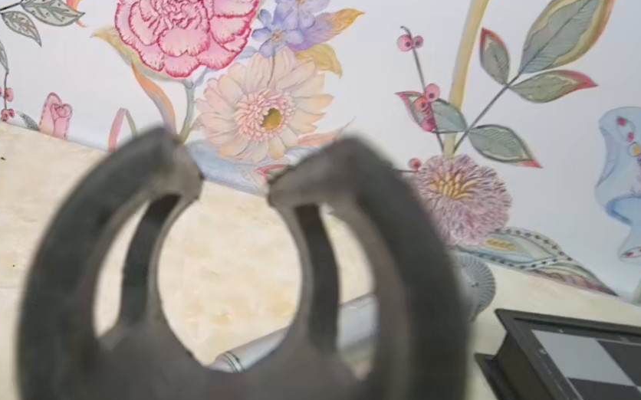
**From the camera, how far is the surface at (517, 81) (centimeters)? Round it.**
51 centimeters

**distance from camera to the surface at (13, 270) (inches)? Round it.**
14 inches

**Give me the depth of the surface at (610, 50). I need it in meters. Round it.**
0.49 meters

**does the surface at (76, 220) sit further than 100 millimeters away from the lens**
nope

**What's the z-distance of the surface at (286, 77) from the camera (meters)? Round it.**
0.53 meters

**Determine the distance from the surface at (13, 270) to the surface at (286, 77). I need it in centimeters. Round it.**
32 centimeters

